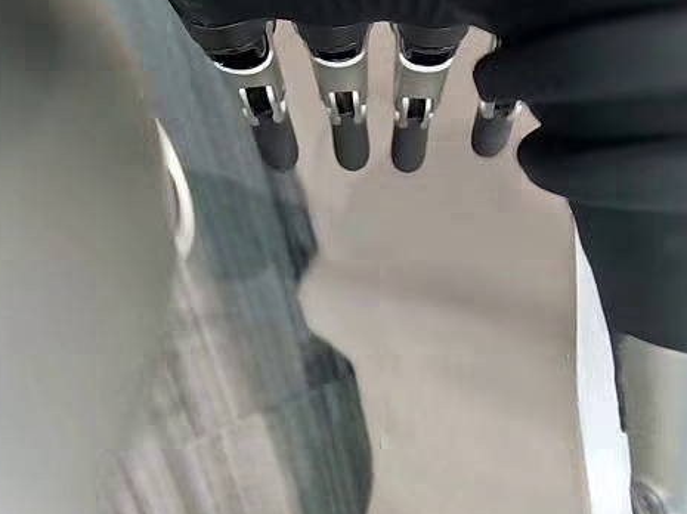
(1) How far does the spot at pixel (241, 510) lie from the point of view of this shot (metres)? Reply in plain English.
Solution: About 0.629 meters.
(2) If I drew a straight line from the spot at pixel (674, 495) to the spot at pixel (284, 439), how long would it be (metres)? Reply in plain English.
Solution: Approximately 0.622 meters.
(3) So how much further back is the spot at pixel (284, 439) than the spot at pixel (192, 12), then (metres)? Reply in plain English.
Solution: About 0.550 meters.
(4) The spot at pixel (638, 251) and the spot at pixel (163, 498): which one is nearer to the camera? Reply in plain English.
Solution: That's the spot at pixel (638, 251).
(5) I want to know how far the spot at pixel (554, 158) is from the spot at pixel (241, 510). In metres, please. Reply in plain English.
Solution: Approximately 0.689 meters.
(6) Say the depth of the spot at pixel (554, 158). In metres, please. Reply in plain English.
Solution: It's about 0.062 meters away.
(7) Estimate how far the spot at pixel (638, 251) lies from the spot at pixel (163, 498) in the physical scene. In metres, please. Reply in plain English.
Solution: roughly 0.659 meters
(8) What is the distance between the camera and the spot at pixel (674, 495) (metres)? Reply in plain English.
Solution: Close to 0.071 meters.
